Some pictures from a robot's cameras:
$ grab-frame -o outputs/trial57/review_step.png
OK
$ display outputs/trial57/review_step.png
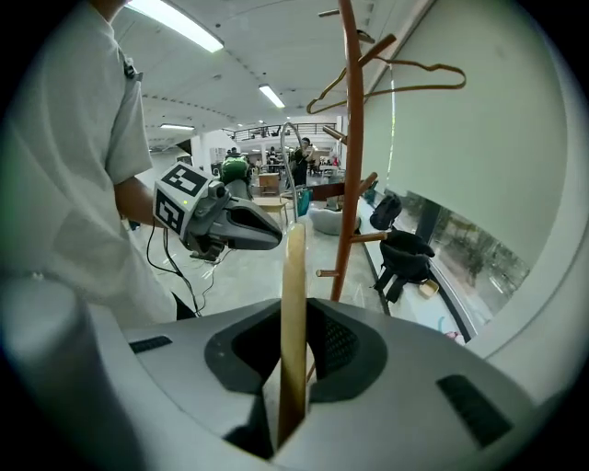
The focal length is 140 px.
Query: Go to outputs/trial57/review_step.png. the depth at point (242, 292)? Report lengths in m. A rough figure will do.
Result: about 1.3 m
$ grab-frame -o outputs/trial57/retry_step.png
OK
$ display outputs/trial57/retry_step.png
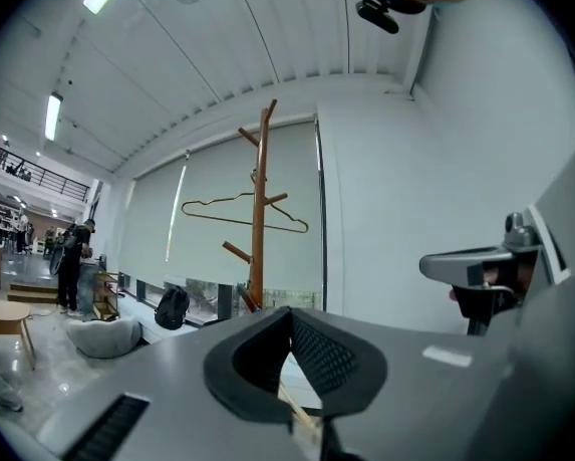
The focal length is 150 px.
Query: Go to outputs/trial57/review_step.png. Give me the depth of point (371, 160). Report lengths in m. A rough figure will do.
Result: about 2.2 m
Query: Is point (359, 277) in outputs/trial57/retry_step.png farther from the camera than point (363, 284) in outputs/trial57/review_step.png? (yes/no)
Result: no
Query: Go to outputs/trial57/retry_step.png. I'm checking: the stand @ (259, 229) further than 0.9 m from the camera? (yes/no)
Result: no
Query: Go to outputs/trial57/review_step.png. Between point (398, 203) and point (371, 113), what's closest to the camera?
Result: point (398, 203)
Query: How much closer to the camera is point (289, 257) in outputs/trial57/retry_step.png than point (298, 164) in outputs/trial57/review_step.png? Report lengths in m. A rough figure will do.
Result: 1.8 m
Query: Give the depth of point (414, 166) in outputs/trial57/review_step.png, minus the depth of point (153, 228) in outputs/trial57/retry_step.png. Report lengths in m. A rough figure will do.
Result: -0.7 m
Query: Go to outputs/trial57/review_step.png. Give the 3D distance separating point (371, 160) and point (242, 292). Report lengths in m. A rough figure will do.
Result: about 2.8 m
